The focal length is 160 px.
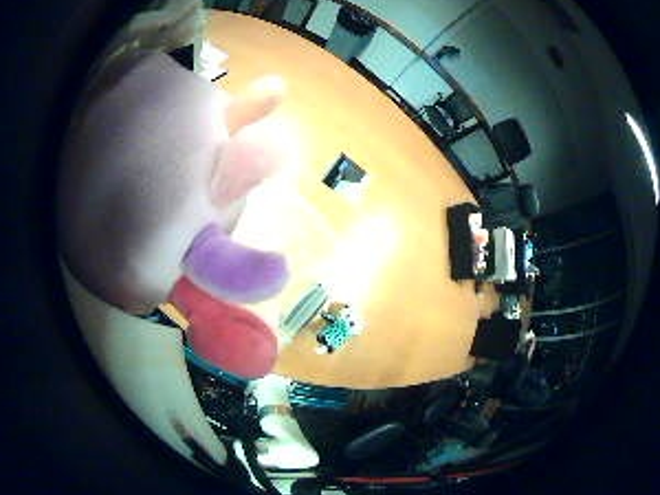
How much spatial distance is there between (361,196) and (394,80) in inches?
99.79

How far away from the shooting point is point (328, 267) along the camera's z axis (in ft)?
1.212

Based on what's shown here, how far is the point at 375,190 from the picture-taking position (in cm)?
60.5

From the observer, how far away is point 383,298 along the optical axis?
23.08 inches

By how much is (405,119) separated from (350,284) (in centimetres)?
97.8

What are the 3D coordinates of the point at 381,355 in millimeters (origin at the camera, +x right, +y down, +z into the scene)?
(178, 422, 569)

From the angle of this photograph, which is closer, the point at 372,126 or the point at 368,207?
the point at 368,207

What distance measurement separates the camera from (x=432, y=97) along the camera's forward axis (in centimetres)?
142.1

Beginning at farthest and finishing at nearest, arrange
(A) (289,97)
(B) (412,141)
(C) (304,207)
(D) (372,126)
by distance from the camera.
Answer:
1. (B) (412,141)
2. (D) (372,126)
3. (A) (289,97)
4. (C) (304,207)

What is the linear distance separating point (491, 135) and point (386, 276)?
1.100 meters

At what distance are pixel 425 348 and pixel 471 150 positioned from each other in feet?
9.328

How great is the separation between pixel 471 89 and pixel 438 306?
2702mm

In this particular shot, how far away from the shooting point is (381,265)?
59.1 cm

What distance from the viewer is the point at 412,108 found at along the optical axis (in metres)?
1.750

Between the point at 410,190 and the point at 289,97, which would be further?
the point at 410,190

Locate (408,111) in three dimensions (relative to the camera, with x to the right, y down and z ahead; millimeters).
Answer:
(1198, -2106, 1820)

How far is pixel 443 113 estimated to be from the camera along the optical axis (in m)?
1.479

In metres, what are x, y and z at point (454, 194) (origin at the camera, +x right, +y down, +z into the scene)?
(0.783, -0.301, 0.822)

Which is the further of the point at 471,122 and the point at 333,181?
the point at 471,122

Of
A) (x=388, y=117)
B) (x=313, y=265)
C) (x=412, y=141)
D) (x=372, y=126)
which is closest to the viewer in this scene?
(x=313, y=265)

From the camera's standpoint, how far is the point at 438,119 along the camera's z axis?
1.380 meters

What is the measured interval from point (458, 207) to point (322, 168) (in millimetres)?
719

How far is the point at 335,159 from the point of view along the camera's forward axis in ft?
1.811
